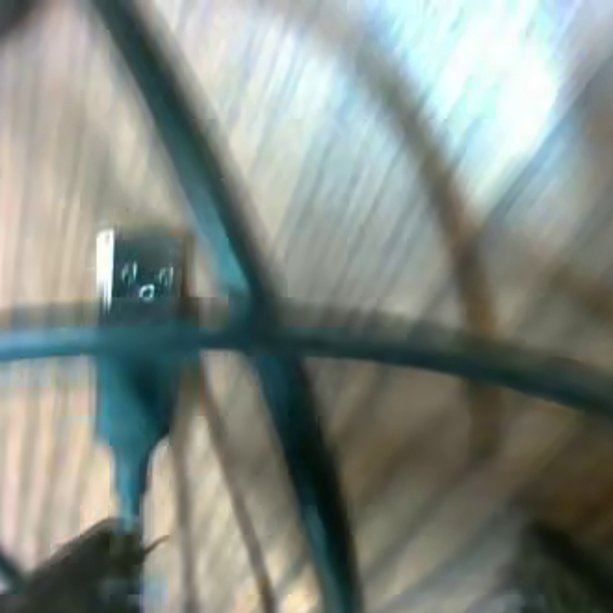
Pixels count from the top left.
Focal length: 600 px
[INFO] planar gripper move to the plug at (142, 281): 3.7 cm left, 3.4 cm up
